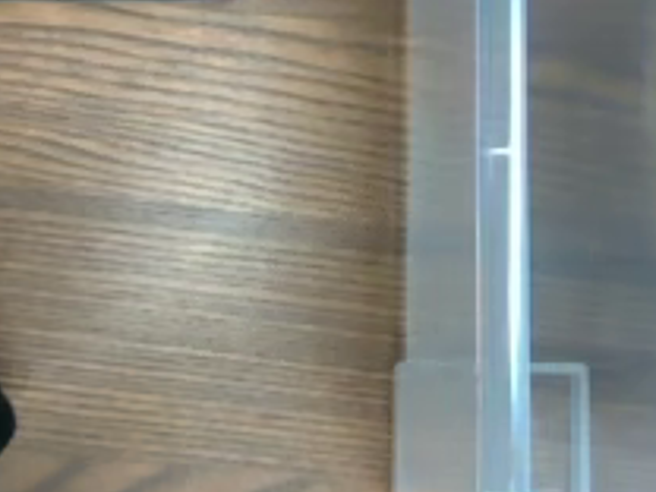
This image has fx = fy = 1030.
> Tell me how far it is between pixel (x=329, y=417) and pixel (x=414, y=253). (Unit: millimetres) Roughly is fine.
approximately 66 millimetres
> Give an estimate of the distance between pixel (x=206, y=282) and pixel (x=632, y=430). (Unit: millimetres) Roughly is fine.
approximately 166 millimetres
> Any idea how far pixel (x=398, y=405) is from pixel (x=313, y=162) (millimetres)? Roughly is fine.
approximately 92 millimetres
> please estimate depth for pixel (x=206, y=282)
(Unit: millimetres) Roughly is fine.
approximately 367 millimetres
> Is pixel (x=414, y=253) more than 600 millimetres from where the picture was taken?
no
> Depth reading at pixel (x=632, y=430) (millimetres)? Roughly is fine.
approximately 403 millimetres
